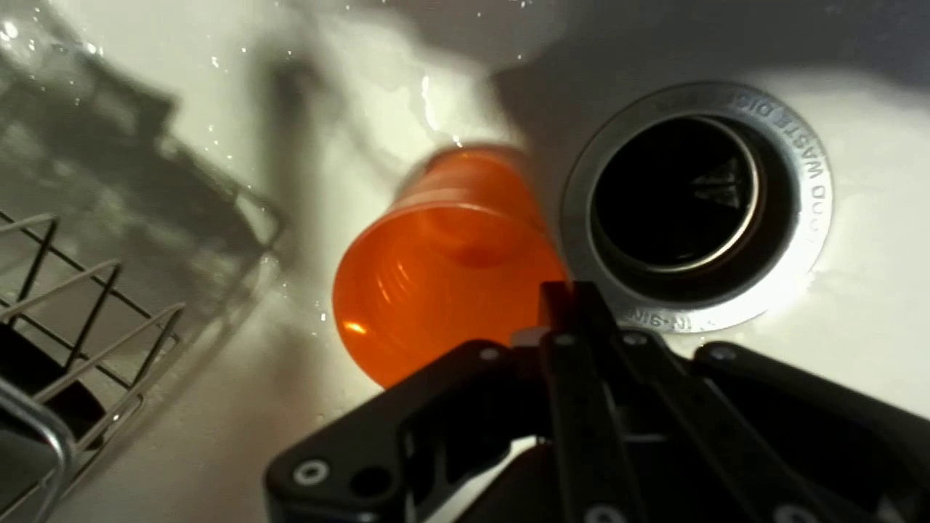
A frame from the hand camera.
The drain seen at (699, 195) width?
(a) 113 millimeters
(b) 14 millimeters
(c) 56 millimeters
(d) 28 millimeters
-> (a) 113 millimeters
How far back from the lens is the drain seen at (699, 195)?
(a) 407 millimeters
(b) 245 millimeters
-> (b) 245 millimeters
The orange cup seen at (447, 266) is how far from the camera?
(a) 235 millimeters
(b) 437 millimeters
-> (a) 235 millimeters
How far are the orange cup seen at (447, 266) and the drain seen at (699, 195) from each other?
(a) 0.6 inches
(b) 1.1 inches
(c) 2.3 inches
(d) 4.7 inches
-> (d) 4.7 inches
